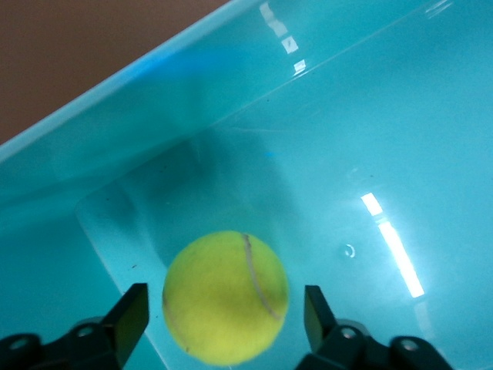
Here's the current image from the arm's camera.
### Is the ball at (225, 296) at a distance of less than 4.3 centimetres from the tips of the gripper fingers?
yes

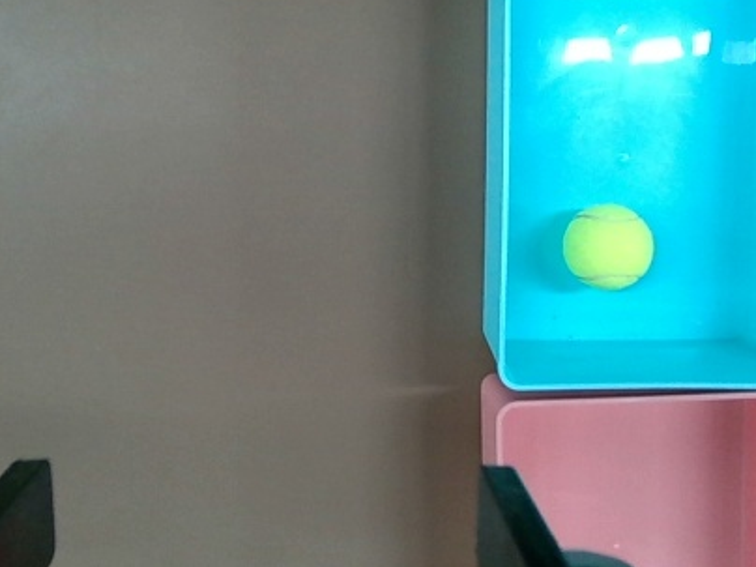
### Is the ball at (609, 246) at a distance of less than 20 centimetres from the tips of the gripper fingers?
no

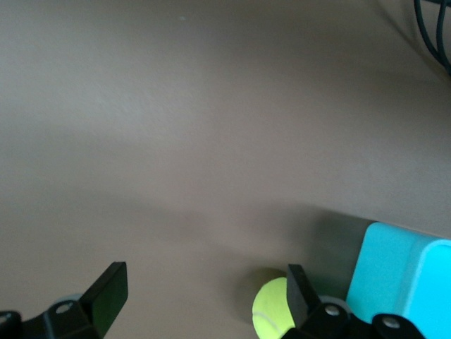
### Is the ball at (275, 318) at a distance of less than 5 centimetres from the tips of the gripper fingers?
no

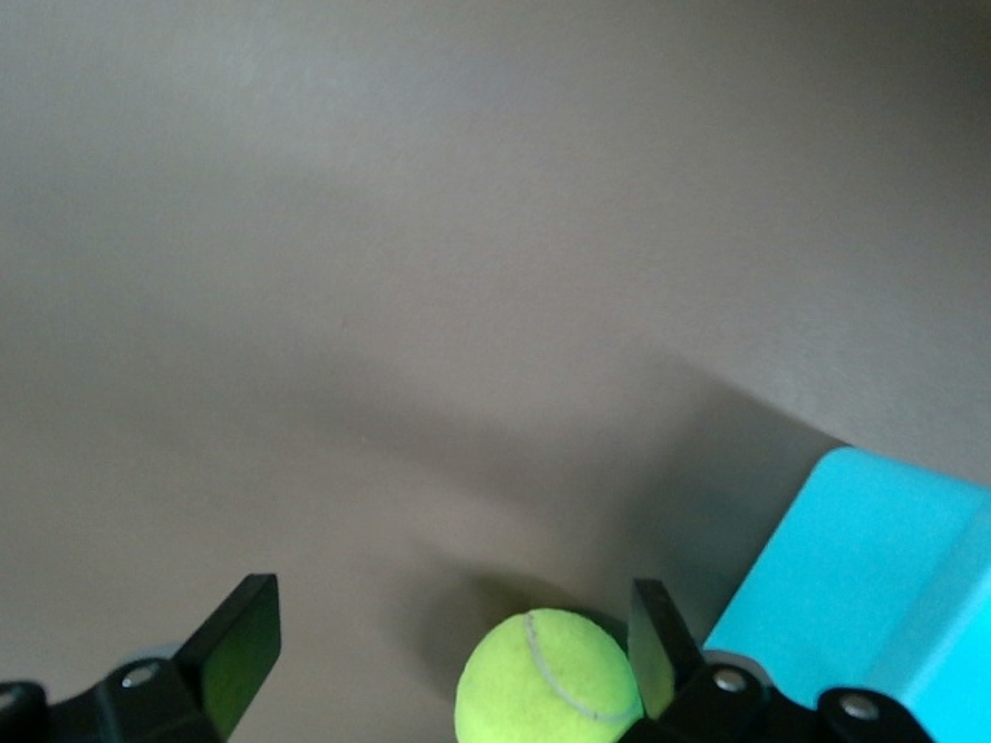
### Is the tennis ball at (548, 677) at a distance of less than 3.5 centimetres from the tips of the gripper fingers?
no

